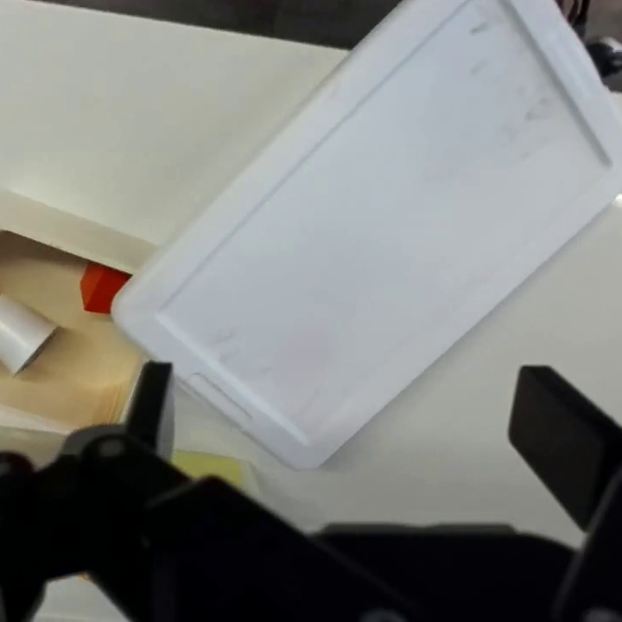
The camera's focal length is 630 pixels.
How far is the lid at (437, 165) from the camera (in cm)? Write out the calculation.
Real span ~ 32.5 cm
Endpoints: (195, 391), (575, 38)
Span in pixels = sqrt((575 - 195)**2 + (391 - 38)**2) = 519 px
Depth = focal length * real span / span in pixels = 630 * 32.5 / 519 = 39.5 cm
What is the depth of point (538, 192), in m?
0.425
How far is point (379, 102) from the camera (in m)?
0.385
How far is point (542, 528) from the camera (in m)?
0.566
